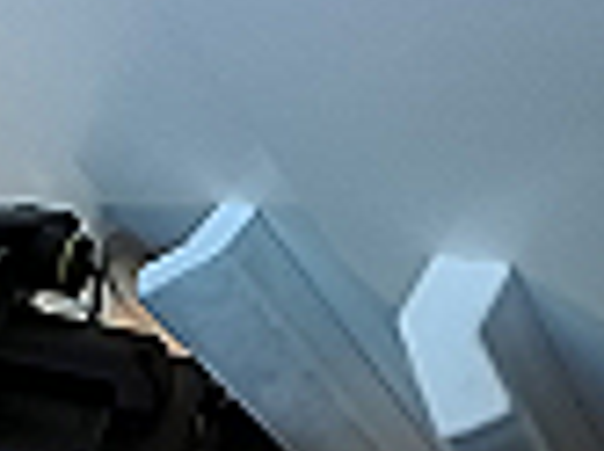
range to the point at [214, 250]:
138 millimetres
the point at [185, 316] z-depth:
144 millimetres
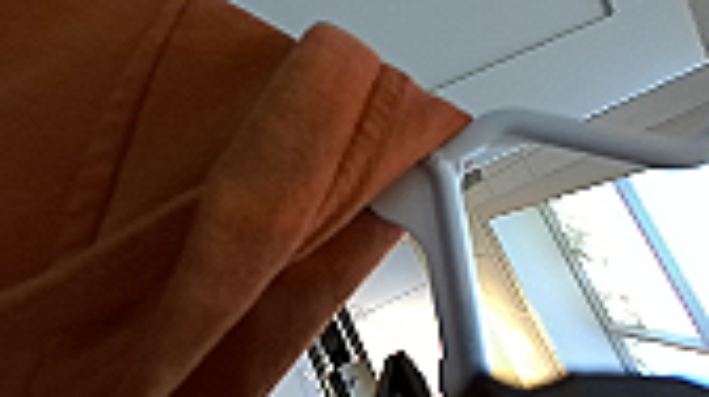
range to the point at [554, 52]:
411 millimetres
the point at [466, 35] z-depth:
402 millimetres
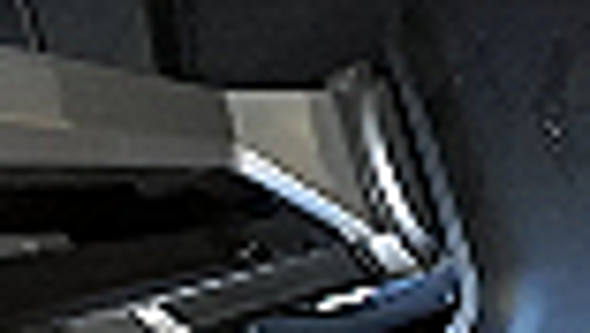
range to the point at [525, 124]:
381 millimetres
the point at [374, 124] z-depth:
343 millimetres
